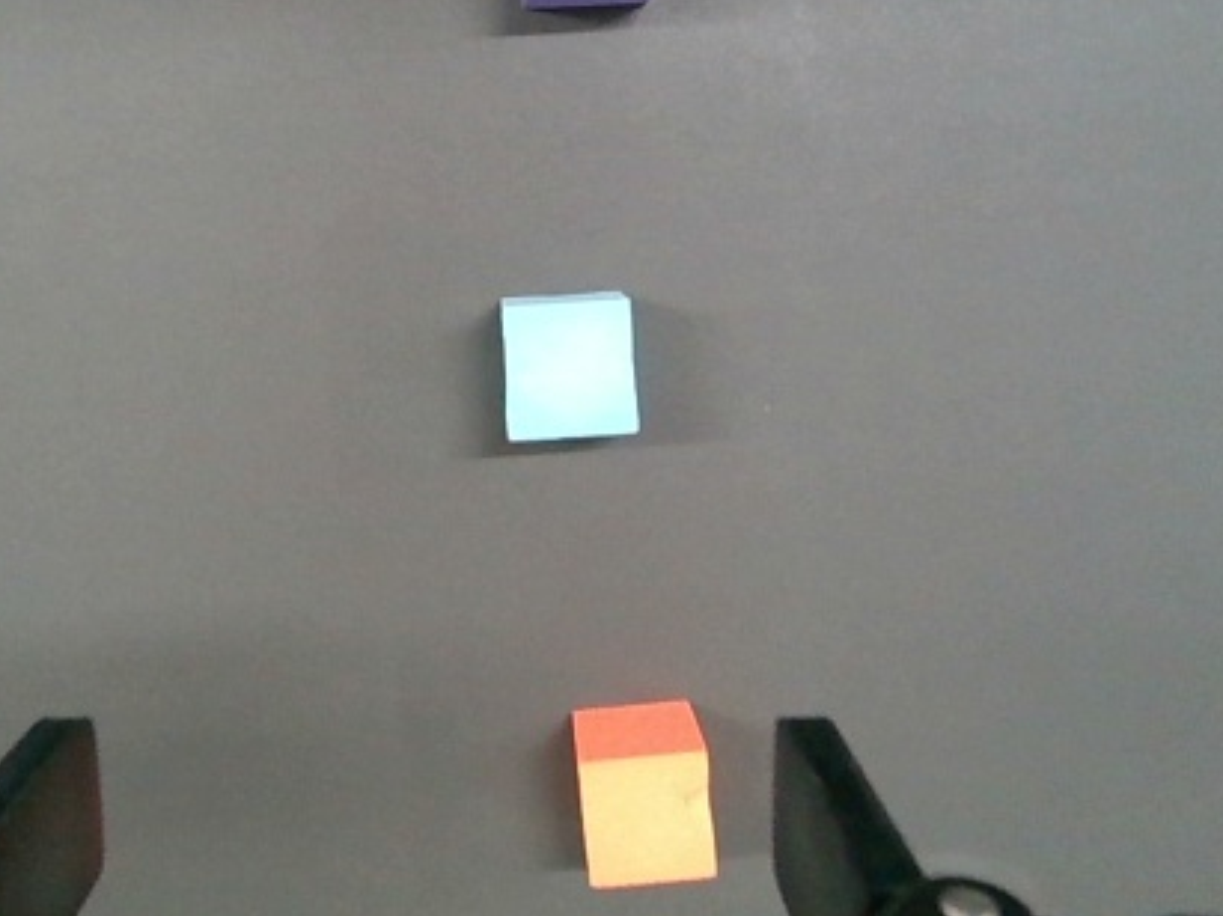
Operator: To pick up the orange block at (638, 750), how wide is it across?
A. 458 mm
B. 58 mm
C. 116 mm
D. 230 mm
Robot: B
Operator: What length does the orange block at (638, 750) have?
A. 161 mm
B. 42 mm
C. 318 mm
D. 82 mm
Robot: D
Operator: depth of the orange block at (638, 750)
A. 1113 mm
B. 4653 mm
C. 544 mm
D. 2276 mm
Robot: C
